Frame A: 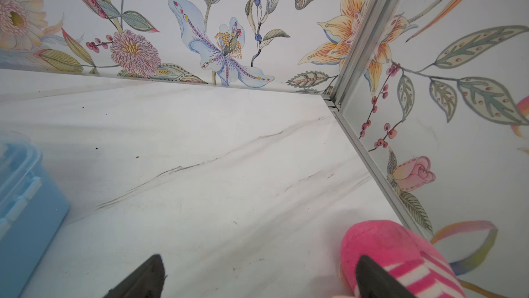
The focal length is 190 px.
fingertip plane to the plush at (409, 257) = 3.9 cm
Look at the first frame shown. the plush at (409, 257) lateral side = Right
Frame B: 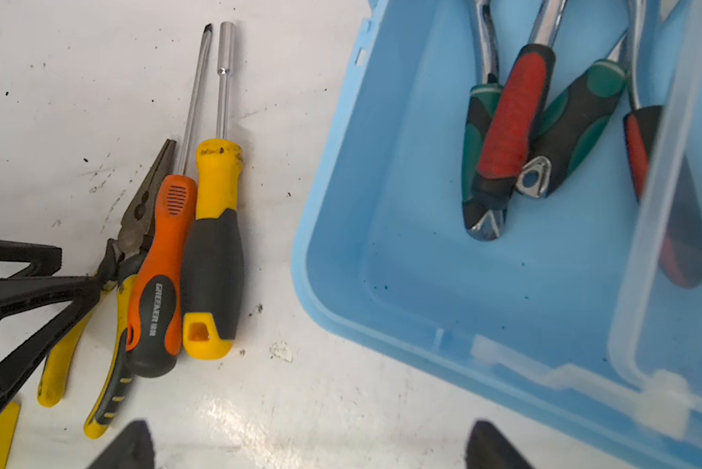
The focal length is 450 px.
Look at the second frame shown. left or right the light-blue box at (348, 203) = Right
